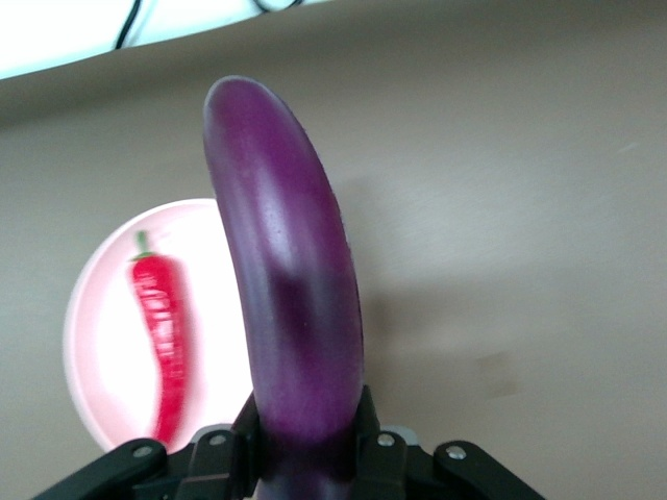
Operator: please estimate depth for the plate at pixel <99, 302>
In mm, please. No need to be exact.
Robot: I'd estimate 295 millimetres.
Operator: How far away does the eggplant at pixel <287, 281> sit from the point where this was shot, in mm? No need to be exact.
Robot: About 105 millimetres from the camera.
Operator: For this image, determine the depth of the red chili at pixel <158, 333>. In mm, please. No need to be exact.
Robot: 290 millimetres from the camera.
Operator: Estimate the camera's range to the spot at pixel <3, 214>. In mm, please. No need to be exact.
Robot: 334 millimetres, roughly.
Operator: Let me know the depth of the spot at pixel <269, 481>. In mm, please. No need to be exact.
Robot: It's about 121 millimetres away.
Operator: How far away does the spot at pixel <508, 29> sit from the point where this was shot, in mm? No need to be exact.
Robot: I'd say 280 millimetres.
Operator: How far from the camera would you say the spot at pixel <63, 49> is, in mm? No need to be exact.
Robot: Around 343 millimetres.
Operator: What's the straight distance from the red chili at pixel <158, 333> over to the eggplant at pixel <287, 281>, in mm? No need to be exact.
Robot: Just about 224 millimetres.
